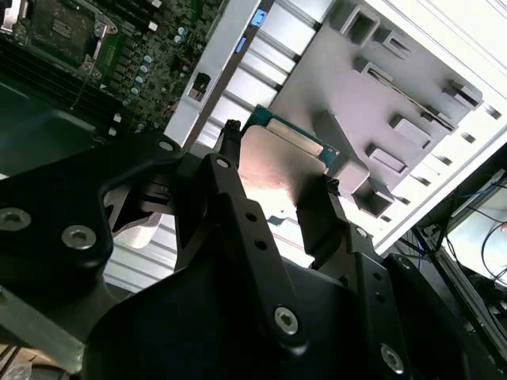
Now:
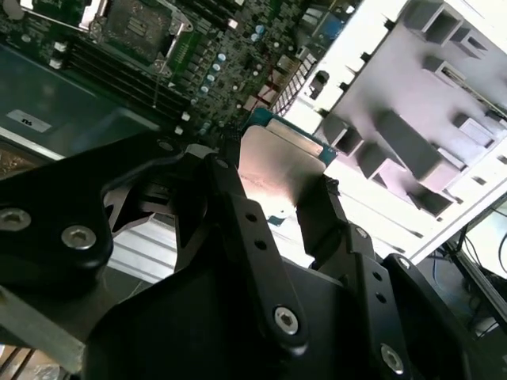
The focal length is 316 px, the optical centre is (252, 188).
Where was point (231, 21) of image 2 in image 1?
[150, 23]
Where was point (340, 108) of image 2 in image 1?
[277, 108]
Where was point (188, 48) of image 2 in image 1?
[115, 50]
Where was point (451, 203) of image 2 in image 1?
[390, 203]
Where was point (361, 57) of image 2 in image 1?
[292, 58]
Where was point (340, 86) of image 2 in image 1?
[275, 87]
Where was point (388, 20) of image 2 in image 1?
[315, 21]
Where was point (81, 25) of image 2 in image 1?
[3, 27]
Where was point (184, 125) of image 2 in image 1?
[118, 126]
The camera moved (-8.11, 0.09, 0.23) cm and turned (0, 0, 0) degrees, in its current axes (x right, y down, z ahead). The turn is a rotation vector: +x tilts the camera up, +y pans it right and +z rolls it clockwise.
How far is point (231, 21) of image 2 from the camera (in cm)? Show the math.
Match in image 1: (150, 23)
Lens distortion: small
Without the rotation = (150, 23) rotated by (0, 0, 0) degrees = (150, 23)
Parallax in x = 150 - 231 = -81 px
Pixels from centre = 150 - 252 = -102 px
Depth = (focal length × move right - pixels from centre × move ahead) / parallax = (316 × (-8.11) - (-102) × 0.23) / (-81) = (-2562.76 - (-23.46)) / (-81) = -2539.3 / (-81) = 31.3 cm
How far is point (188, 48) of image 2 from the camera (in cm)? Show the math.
Match in image 1: (115, 50)
Lens distortion: small
Without the rotation = (115, 50) rotated by (0, 0, 0) degrees = (115, 50)
Parallax in x = 115 - 188 = -73 px
Pixels from centre = 115 - 252 = -137 px
Depth = (focal length × move right - pixels from centre × move ahead) / parallax = (316 × (-8.11) - (-137) × 0.23) / (-73) = (-2562.76 - (-31.51)) / (-73) = -2531.25 / (-73) = 34.7 cm
